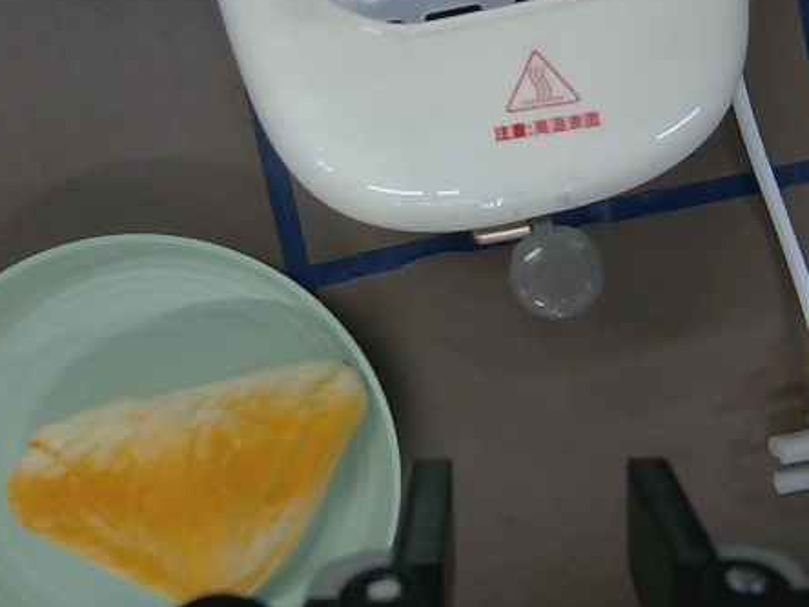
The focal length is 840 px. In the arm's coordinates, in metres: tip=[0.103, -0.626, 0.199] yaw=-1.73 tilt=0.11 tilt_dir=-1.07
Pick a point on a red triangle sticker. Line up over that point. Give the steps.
Red triangle sticker: pixel (540, 88)
Where the gripper would land: (465, 332)
Error right in the picture ≈ 0.008 m
Error up in the picture ≈ 0.085 m
Picture right, in the arm's axes = (cos(yaw), sin(yaw)) = (cos(-1.73), sin(-1.73)) = (-0.159, -0.987)
Picture up, in the arm's axes = (-sin(yaw), cos(yaw)) = (0.987, -0.159)
Move = error right × picture right + error up × picture up = 0.008 × (-0.159, -0.987) + 0.085 × (0.987, -0.159) = (0.083, -0.021) m
New position = tip + move = (0.103, -0.626) + (0.083, -0.021) = (0.186, -0.647) m
Length of the move = √(0.083² + (-0.021)²) = 0.086 m
Already lined up (within 0.02 m)? 0.086 ≥ 0.02, so no
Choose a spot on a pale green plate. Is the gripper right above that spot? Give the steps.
Pale green plate: pixel (99, 319)
Where the gripper would land: (465, 332)
Error right in the picture ≈ -0.149 m
Error up in the picture ≈ 0.009 m
Picture right, in the arm's axes = (cos(yaw), sin(yaw)) = (cos(-1.73), sin(-1.73)) = (-0.159, -0.987)
Picture up, in the arm's axes = (-sin(yaw), cos(yaw)) = (0.987, -0.159)
Move = error right × picture right + error up × picture up = -0.149 × (-0.159, -0.987) + 0.009 × (0.987, -0.159) = (0.033, 0.146) m
New position = tip + move = (0.103, -0.626) + (0.033, 0.146) = (0.136, -0.480) m
Length of the move = √(0.033² + 0.146²) = 0.150 m
Lined up (within 0.02 m)? 0.150 ≥ 0.02, so no
